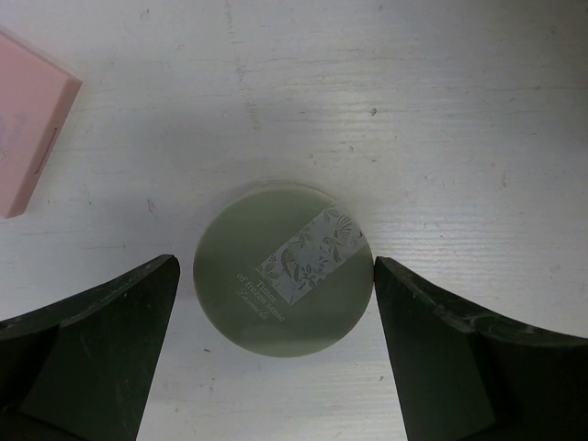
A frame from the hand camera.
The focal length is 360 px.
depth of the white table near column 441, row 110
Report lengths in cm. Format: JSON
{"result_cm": 15.9}
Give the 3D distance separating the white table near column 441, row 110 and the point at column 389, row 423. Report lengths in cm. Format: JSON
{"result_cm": 16.7}
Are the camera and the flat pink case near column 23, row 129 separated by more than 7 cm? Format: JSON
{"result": true}
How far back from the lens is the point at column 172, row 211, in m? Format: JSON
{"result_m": 0.173}
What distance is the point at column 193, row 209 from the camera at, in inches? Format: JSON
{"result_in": 6.8}
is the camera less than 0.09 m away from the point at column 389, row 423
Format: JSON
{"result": false}
